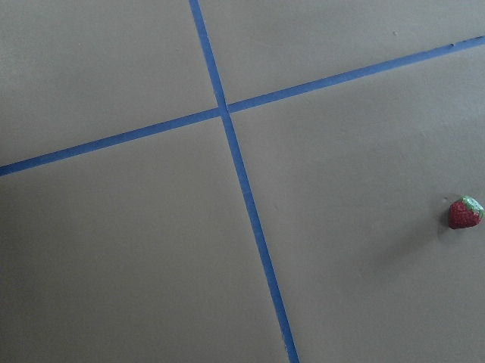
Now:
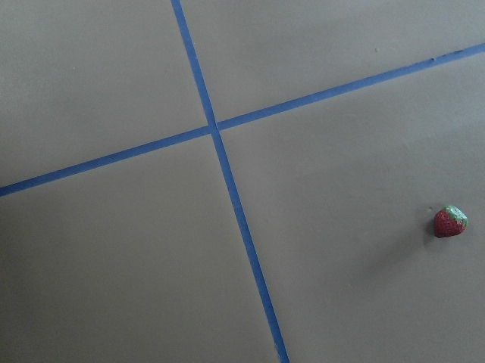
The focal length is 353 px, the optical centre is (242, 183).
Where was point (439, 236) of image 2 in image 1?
[453, 227]
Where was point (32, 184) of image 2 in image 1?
[33, 164]
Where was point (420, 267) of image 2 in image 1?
[434, 258]
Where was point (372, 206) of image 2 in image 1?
[386, 194]
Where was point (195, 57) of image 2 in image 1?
[205, 36]
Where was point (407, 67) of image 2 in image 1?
[425, 52]
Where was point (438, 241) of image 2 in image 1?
[452, 232]
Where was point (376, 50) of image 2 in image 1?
[394, 33]
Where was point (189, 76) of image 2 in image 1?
[199, 55]
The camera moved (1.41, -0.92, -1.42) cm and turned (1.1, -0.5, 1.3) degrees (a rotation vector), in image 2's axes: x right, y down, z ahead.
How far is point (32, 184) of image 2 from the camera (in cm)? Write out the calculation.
Same point in image 1: (33, 164)
Lens distortion: small
Corrected for the turn = (33, 164) rotated by (-1.1, 0.5, -1.3) degrees = (37, 176)
Parallax in y = 176 - 184 = -8 px, too small to triangulate
Depth by eye: about 39.4 cm
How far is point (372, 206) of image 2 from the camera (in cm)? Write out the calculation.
Same point in image 1: (386, 194)
Lens distortion: small
Corrected for the turn = (386, 194) rotated by (-1.1, 0.5, -1.3) degrees = (390, 198)
Parallax in x = 390 - 372 = 18 px
Pixels from centre = 390 - 242 = 148 px
Depth = (focal length * move right - pixels from centre * move ahead) / parallax = (353 * 1.41 - 148 * (-1.42)) / 18 = (497.73 - (-210.16)) / 18 = 707.89 / 18 = 39.3 cm
